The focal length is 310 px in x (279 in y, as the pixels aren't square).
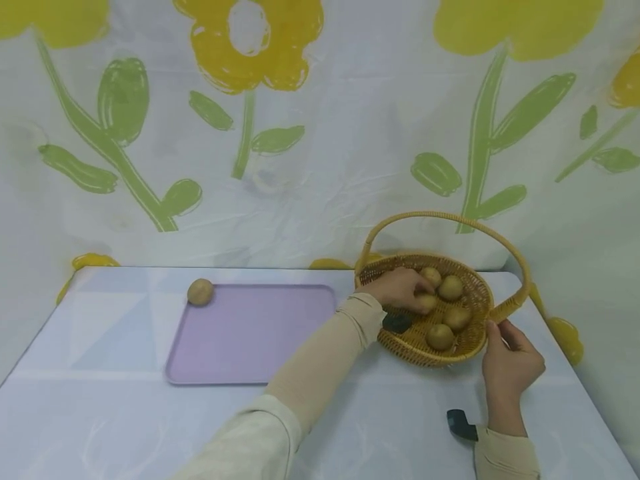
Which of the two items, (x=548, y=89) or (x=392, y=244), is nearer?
(x=548, y=89)

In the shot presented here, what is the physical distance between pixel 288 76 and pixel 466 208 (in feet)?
1.368

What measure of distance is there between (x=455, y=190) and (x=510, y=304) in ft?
0.776

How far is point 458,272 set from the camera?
644mm

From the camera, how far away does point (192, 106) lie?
45.8 cm

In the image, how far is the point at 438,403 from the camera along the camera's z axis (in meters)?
0.518

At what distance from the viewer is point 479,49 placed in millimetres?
421

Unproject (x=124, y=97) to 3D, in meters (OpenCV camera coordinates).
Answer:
(-0.280, -0.227, 0.447)

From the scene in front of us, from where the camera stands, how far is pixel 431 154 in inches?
20.90

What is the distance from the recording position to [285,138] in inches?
19.78

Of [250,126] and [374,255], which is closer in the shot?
[250,126]

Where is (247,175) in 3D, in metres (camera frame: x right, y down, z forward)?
(-0.129, -0.127, 0.555)

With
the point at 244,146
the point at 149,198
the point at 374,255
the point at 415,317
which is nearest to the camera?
the point at 244,146

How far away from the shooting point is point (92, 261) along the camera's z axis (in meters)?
0.680

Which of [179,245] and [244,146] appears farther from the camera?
[179,245]

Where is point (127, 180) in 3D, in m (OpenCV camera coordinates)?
(-0.336, -0.116, 0.543)

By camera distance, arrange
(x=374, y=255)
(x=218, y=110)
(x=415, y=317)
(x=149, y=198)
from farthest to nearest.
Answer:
(x=374, y=255)
(x=415, y=317)
(x=149, y=198)
(x=218, y=110)

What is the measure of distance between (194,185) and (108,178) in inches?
5.60

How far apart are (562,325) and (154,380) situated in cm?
76.0

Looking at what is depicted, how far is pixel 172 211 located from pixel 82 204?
0.163 meters

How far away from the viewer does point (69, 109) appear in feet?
1.440

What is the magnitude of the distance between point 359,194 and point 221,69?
307 millimetres

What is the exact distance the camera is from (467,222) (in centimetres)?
43.3
